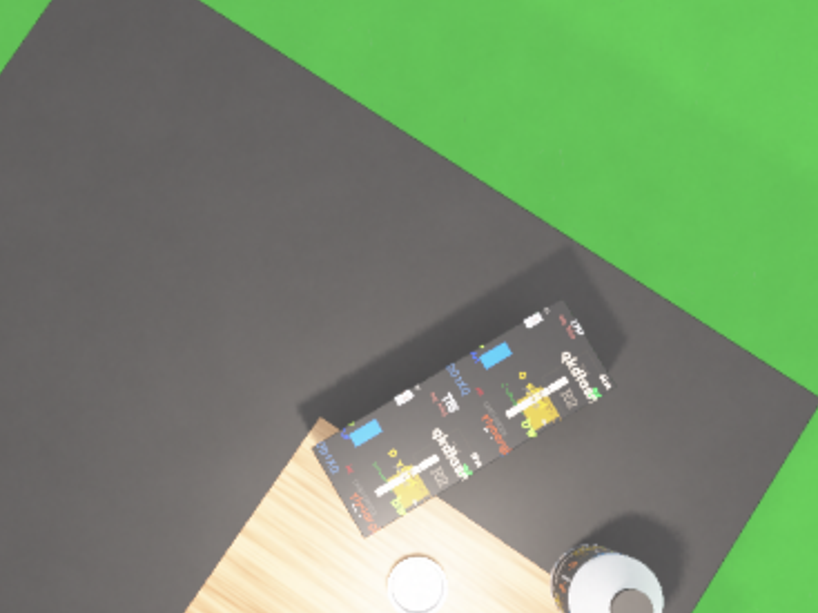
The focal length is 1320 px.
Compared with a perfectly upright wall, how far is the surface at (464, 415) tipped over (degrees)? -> 90
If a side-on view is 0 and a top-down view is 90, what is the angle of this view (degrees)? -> 83
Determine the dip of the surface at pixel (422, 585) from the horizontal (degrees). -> 0
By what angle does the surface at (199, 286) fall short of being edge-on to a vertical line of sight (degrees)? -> 90
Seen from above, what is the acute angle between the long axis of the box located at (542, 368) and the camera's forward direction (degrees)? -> 56
